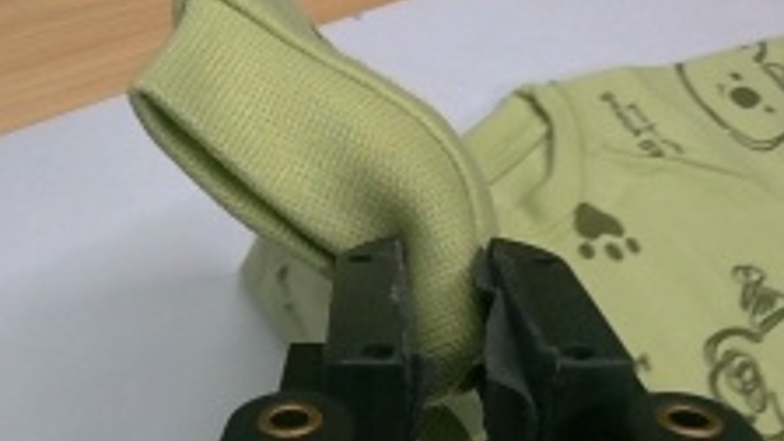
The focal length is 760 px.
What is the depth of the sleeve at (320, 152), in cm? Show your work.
True size ≈ 5.8 cm
Opposite edges: (173, 20), (477, 294)
Apparent size = √((477 − 173)² + (294 − 20)²) = 409 px
Distance from the camera = focal length × true size ÷ apparent size = 760 × 5.8 ÷ 409 = 10.8 cm
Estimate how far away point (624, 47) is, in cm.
36.2
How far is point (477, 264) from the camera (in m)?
0.115
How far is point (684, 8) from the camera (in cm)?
38.5
